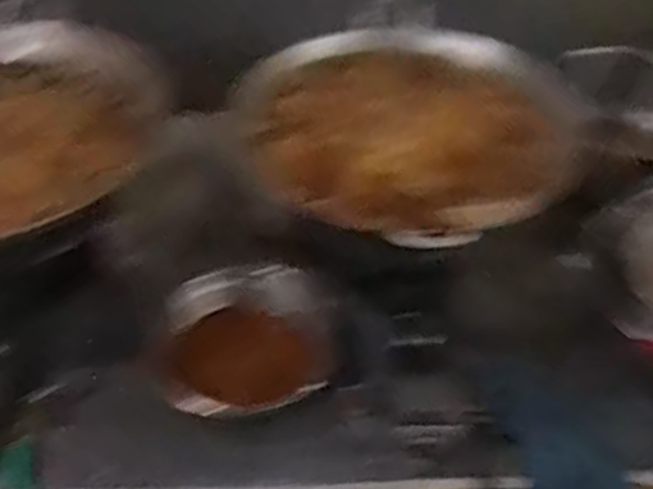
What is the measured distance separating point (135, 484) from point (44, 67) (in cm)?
64.4

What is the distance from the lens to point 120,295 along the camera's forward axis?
113.3cm

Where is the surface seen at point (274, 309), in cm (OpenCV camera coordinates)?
(-7.5, 9.3, 111.2)

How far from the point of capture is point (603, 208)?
3.649 feet

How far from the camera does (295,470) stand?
3.193ft

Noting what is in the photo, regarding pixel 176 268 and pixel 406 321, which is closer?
pixel 406 321

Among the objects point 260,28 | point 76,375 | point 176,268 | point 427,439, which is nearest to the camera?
point 427,439

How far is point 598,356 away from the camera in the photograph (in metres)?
0.995

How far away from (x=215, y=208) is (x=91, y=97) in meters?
0.267

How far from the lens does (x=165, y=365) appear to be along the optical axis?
3.643 ft

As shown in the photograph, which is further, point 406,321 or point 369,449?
point 406,321

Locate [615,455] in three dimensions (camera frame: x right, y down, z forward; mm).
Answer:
(364, 265, 980)

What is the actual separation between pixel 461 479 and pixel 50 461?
0.518 m

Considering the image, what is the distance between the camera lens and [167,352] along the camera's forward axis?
1107mm

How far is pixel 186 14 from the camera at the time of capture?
1.244 m

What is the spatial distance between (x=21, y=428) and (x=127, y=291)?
0.249 m

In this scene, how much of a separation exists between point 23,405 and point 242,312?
1.034 feet

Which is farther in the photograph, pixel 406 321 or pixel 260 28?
pixel 260 28

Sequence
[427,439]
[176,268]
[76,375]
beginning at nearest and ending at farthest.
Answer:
[427,439], [76,375], [176,268]

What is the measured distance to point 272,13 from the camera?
1309 mm

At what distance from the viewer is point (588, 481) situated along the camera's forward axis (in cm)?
98.0

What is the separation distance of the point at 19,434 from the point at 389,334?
0.495 metres

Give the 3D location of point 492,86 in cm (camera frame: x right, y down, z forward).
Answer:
(24.2, -23.1, 112.9)
